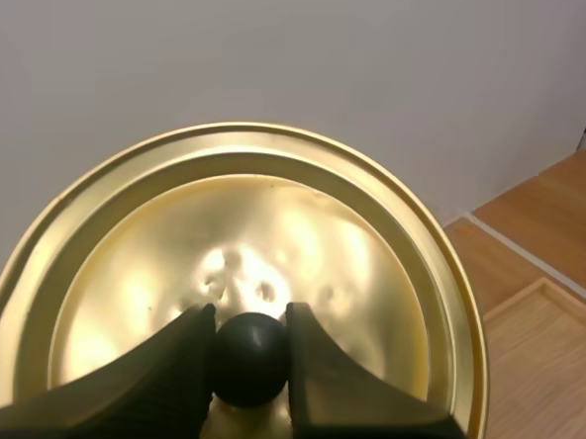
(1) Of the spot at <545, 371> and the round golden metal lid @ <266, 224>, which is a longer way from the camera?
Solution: The spot at <545, 371>
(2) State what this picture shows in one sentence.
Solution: A gripper's dark fingers are positioned on either side of a dark knob on a shiny, round, gold-coloured metal lid.
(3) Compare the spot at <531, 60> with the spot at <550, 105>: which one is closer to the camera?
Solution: The spot at <531, 60>
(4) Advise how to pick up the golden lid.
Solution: Grip the dark knob firmly from both sides and lift gently, keeping the lid steady.
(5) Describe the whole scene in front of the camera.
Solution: A round, shiny gold-coloured metal object with a raised rim fills much of the view, and a dark round knob sits in front of it between two dark gripper fingers. Behind it is a plain pale grey surface. Brown wooden surfaces with a light strip between them are visible on the right.
